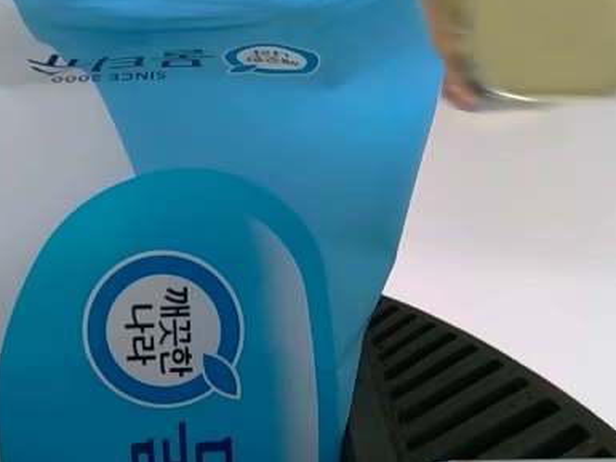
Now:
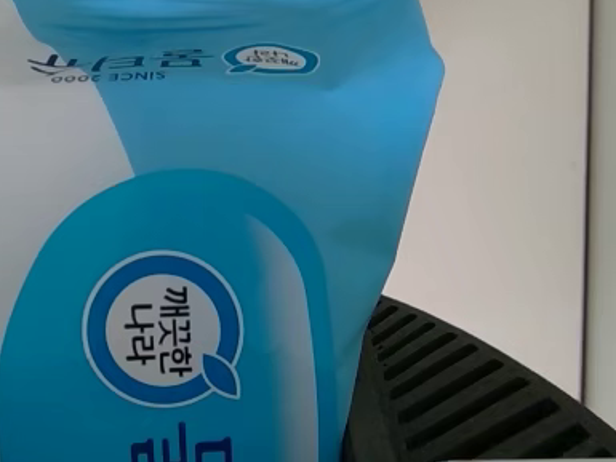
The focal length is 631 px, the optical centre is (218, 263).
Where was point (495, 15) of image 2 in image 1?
out of view
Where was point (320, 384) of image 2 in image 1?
moved
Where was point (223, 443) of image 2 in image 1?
moved
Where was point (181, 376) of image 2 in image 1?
moved
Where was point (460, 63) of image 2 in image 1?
out of view
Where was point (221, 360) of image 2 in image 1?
moved
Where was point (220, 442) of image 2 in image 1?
moved
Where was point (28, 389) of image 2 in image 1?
moved
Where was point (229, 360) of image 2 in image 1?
moved
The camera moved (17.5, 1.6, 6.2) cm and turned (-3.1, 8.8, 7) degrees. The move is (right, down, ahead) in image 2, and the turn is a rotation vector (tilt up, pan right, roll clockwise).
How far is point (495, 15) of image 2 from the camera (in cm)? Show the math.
Same point in image 1: out of view, so can't triangulate
Depth: about 19.7 cm
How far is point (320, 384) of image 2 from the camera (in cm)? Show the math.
Same point in image 1: it moved, so can't triangulate
Depth: about 8.0 cm
